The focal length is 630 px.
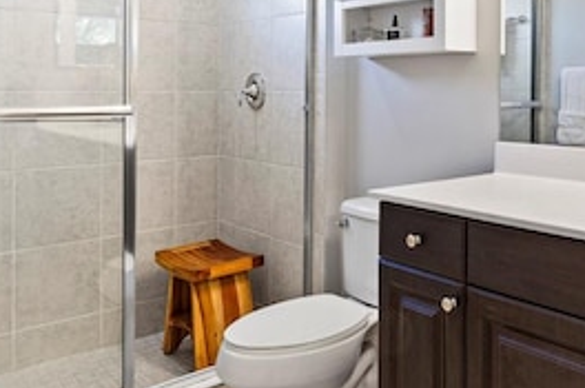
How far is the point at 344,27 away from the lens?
242 cm

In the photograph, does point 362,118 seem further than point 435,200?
Yes

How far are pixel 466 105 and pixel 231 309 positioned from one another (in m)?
1.34

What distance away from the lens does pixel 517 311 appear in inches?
50.3

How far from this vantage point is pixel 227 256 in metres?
2.94

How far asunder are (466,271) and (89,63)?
174 centimetres

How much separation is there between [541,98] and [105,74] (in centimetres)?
160

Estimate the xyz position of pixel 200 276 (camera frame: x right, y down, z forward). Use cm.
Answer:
(-34, 31, 274)

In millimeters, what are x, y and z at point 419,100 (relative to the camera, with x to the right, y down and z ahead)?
(476, -344, 2267)

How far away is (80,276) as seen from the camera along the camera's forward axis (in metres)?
2.67

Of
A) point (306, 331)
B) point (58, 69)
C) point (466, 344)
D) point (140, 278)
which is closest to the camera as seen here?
point (466, 344)

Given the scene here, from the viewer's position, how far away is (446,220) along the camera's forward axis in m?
1.43

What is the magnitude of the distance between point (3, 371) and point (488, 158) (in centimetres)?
187

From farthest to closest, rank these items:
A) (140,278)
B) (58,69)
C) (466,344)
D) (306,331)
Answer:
(140,278) > (58,69) > (306,331) > (466,344)

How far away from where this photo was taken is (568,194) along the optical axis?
5.02ft

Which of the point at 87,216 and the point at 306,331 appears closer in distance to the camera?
the point at 306,331

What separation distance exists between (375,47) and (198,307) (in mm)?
1280

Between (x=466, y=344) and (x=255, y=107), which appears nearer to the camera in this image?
(x=466, y=344)

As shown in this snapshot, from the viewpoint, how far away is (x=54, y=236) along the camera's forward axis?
2647 millimetres

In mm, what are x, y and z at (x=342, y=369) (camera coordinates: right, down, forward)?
(168, 511, 1976)

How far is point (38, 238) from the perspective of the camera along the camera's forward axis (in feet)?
8.66

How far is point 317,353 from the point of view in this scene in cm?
190

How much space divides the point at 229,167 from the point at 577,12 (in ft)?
6.14
